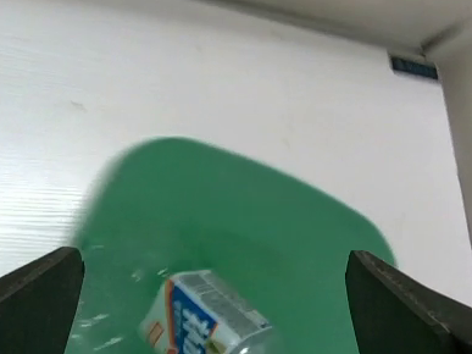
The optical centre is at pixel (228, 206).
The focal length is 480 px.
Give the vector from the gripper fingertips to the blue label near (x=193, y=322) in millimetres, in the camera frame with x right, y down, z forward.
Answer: -19, 65, 185
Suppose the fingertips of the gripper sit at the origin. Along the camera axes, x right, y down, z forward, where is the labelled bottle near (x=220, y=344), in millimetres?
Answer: 0, 74, 163
